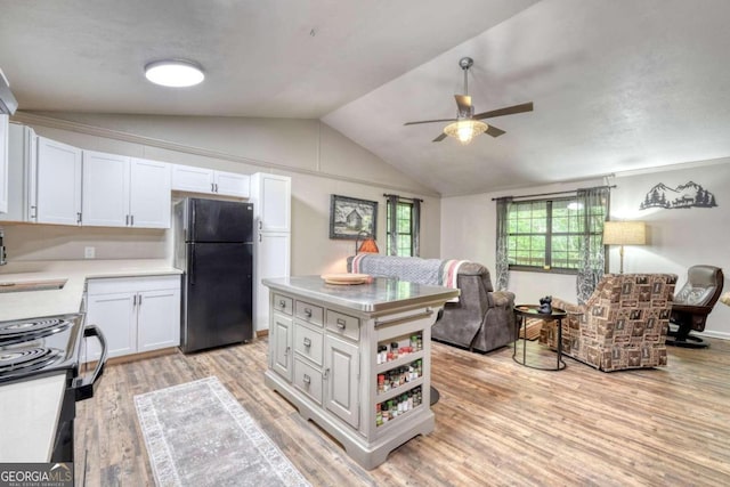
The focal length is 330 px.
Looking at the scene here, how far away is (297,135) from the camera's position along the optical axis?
5129mm

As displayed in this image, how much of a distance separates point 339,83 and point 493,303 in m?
3.11

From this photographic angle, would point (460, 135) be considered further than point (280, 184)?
No

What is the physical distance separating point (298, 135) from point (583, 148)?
423cm

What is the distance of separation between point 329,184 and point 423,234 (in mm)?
2636

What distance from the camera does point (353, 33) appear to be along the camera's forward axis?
274 cm

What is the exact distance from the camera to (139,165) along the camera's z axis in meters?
3.46

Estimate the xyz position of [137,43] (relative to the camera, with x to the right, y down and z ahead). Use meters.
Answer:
(-1.43, -1.26, 2.05)

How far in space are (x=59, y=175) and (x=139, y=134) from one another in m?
1.00

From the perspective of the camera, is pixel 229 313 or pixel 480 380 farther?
pixel 229 313

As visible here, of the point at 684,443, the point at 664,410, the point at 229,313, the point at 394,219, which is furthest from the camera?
the point at 394,219

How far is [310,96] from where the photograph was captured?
4.16 m

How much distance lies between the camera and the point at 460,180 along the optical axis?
661 cm

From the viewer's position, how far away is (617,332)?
3.13 m

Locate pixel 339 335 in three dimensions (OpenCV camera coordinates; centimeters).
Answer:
(-16, 57, 200)

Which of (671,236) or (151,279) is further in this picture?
(671,236)

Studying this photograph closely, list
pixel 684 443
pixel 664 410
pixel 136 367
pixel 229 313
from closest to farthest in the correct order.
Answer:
pixel 684 443 < pixel 664 410 < pixel 136 367 < pixel 229 313

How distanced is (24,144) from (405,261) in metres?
3.61

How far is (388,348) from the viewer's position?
194 cm

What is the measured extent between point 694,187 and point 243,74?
5912mm

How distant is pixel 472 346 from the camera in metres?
3.62

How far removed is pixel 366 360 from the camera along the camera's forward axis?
71.4 inches

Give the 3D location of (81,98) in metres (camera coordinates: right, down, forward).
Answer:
(-2.53, -1.29, 2.90)
